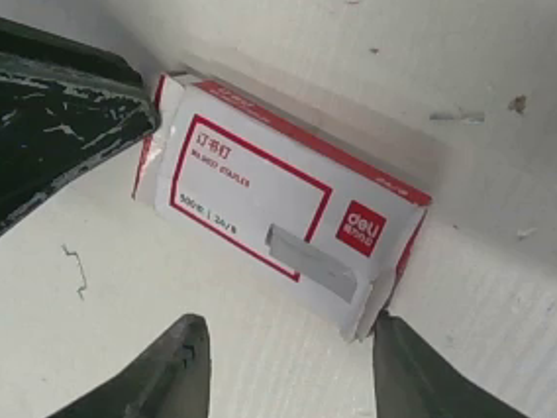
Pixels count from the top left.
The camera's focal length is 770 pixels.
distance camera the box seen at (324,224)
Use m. Roughly 0.179 metres from the viewpoint.
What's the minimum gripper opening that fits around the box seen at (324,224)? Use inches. I'd put it at 1.4 inches.
